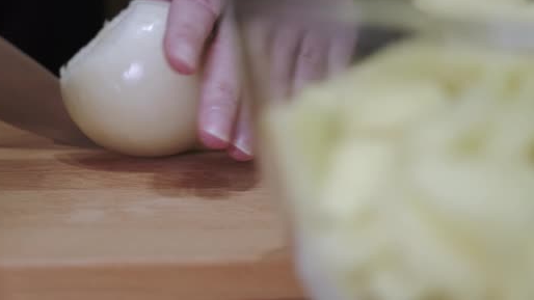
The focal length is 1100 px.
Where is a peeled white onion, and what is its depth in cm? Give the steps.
Location: (133, 87)
Edge pixels: (112, 21), (154, 156)
Size in pixels = √((154 − 112)² + (156 − 21)²) = 141 px
Real size ≈ 7.3 cm
Depth = focal length × real size / size in pixels = 1100 × 7.3 / 141 = 57.0 cm
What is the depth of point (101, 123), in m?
0.575
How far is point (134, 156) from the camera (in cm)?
59.5
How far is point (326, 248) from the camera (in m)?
0.376
